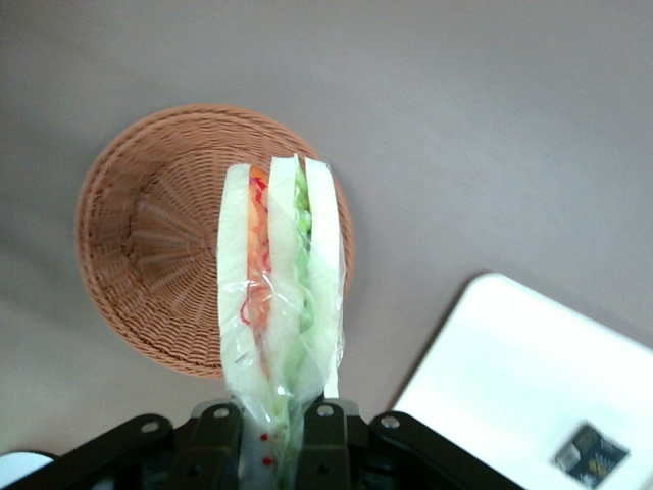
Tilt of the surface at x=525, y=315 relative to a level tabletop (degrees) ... 0 deg
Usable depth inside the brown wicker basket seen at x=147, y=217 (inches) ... 1.8 in
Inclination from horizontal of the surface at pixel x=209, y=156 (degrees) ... 4 deg
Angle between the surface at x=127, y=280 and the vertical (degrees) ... 33 deg
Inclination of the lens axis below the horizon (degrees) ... 78 deg
